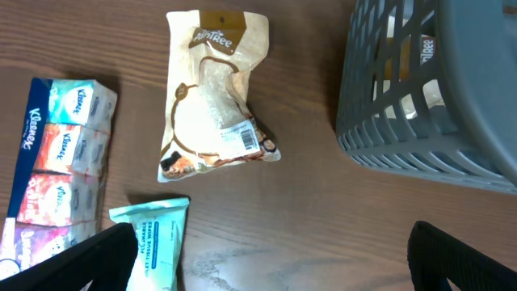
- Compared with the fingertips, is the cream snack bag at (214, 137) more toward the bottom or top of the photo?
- Top
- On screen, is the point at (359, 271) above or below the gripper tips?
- Below
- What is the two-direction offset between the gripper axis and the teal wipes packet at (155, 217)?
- Left 0.120 meters / down 0.134 meters
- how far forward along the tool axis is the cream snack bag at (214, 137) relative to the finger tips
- 0.221 meters
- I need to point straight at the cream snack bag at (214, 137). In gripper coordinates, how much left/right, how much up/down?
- Left 0.056 meters / down 0.060 meters
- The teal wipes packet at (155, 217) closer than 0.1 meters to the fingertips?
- No
